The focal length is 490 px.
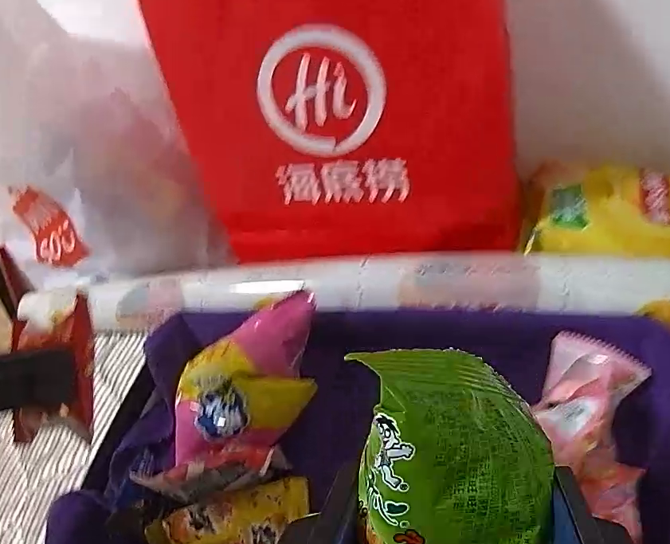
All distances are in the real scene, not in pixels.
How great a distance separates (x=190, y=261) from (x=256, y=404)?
0.673ft

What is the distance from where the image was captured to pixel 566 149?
1.211ft

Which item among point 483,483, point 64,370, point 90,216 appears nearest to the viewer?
point 483,483

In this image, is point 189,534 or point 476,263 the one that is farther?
point 476,263

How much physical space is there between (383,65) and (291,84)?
0.198 feet

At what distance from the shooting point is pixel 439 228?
32.0cm

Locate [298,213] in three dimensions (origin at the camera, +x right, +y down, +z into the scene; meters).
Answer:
(-0.028, -0.042, 0.359)

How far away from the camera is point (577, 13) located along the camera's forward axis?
0.998 feet

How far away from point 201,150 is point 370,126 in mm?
132

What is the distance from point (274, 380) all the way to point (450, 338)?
10.5 cm

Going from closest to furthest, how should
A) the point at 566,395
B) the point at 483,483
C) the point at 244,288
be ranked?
the point at 483,483 → the point at 566,395 → the point at 244,288

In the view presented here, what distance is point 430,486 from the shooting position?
3.18 inches

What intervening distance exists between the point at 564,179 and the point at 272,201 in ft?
0.714

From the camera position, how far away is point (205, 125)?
0.333m

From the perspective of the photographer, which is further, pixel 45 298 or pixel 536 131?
pixel 45 298

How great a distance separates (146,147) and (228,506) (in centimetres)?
30.0

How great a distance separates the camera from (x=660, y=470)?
0.175m

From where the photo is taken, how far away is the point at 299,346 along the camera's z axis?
0.914 feet

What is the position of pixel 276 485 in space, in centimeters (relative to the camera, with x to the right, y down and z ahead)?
(-3.4, 10.6, 23.4)

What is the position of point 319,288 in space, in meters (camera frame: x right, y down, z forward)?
(-0.010, 0.010, 0.315)

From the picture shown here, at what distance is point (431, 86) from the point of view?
0.262 m

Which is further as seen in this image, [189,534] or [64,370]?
[189,534]

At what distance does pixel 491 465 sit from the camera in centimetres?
8.3
